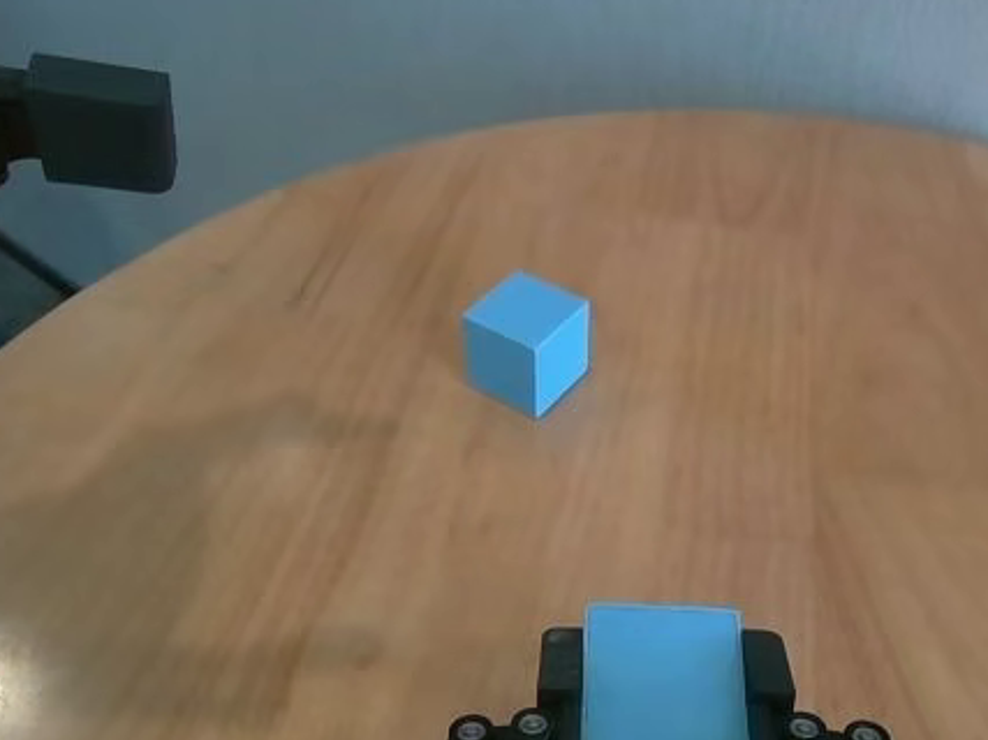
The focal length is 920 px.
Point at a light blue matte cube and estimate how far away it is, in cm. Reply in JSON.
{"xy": [528, 331], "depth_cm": 28.5}
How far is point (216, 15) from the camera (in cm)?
79.4
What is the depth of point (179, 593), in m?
0.248
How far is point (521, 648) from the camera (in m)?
0.241
